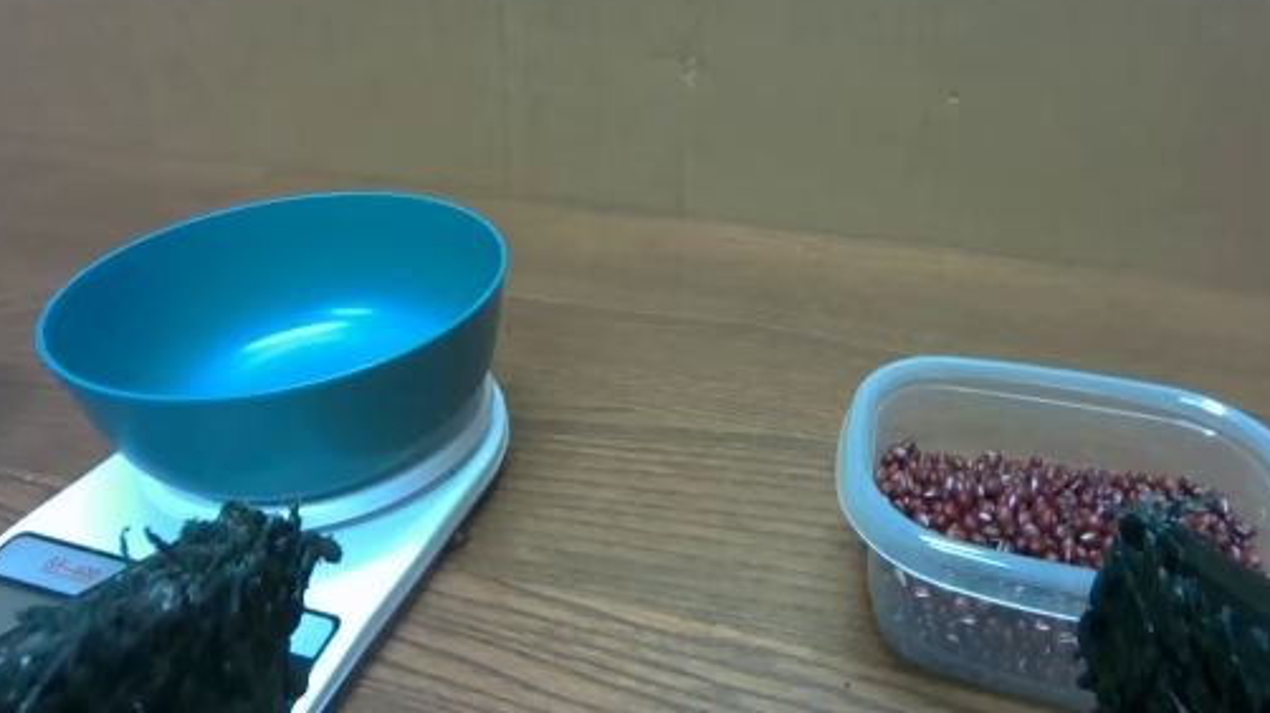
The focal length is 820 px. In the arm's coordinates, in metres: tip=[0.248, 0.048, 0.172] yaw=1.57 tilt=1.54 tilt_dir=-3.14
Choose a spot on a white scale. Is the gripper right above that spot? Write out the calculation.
White scale: pixel (393, 522)
Spot straight below the gripper: below the picture
Offset right in the picture ~ -0.117 m
Offset up in the picture ~ 0.166 m
Picture right, in the arm's axes = (cos(yaw), sin(yaw)) = (cos(1.57), sin(1.57)) = (0.001, 1.000)
Picture up, in the arm's axes = (-sin(yaw), cos(yaw)) = (-1.000, 0.001)
Move = offset right * picture right + offset up * picture up = -0.117 * (0.001, 1.000) + 0.166 * (-1.000, 0.001) = (-0.166, -0.117) m
New position = tip + move = (0.248, 0.048) + (-0.166, -0.117) = (0.082, -0.069) m
Length of the move = sqrt((-0.166)**2 + (-0.117)**2) = 0.203 m
Lined up (within 0.02 m)? 0.203 >= 0.02, so no
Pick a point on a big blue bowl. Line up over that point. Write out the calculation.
Big blue bowl: pixel (264, 345)
Spot straight below the gripper: below the picture
Offset right in the picture ~ -0.207 m
Offset up in the picture ~ 0.255 m
Picture right, in the arm's axes = (cos(yaw), sin(yaw)) = (cos(1.57), sin(1.57)) = (0.001, 1.000)
Picture up, in the arm's axes = (-sin(yaw), cos(yaw)) = (-1.000, 0.001)
Move = offset right * picture right + offset up * picture up = -0.207 * (0.001, 1.000) + 0.255 * (-1.000, 0.001) = (-0.255, -0.207) m
New position = tip + move = (0.248, 0.048) + (-0.255, -0.207) = (-0.007, -0.159) m
Length of the move = sqrt((-0.255)**2 + (-0.207)**2) = 0.328 m
Lined up before moving (within 0.02 m)? 0.328 >= 0.02, so no
